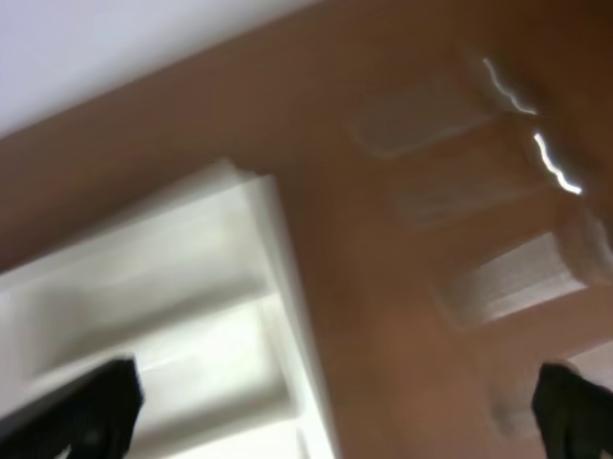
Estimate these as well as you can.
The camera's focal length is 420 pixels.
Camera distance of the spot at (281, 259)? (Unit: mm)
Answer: approximately 395 mm
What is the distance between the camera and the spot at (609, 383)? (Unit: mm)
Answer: approximately 294 mm
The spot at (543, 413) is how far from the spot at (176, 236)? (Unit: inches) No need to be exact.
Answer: approximately 15 in
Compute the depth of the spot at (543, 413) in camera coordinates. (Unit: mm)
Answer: approximately 87 mm
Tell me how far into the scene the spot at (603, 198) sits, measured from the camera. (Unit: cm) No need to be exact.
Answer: approximately 33 cm
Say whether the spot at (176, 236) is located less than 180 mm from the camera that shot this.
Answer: no
